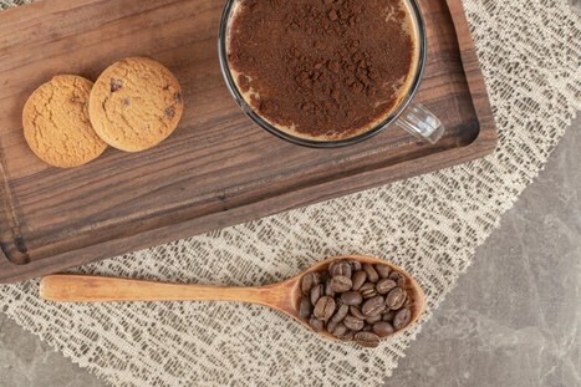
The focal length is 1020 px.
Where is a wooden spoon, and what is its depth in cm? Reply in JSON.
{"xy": [193, 291], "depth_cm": 51.1}
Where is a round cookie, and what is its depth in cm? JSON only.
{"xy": [134, 103], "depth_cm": 46.3}
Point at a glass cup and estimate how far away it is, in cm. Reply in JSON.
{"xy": [399, 113], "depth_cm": 44.9}
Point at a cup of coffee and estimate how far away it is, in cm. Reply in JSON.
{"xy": [325, 45], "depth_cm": 43.7}
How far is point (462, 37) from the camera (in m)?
0.48
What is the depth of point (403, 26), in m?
0.45
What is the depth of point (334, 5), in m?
0.44
